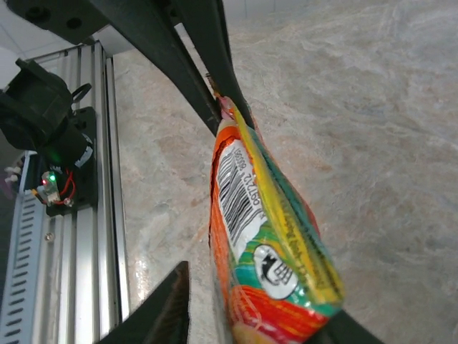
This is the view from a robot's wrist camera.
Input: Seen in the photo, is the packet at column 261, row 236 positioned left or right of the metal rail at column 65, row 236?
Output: right
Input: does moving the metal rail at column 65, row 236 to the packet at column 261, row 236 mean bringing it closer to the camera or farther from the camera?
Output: closer
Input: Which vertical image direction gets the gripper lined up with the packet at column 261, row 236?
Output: up
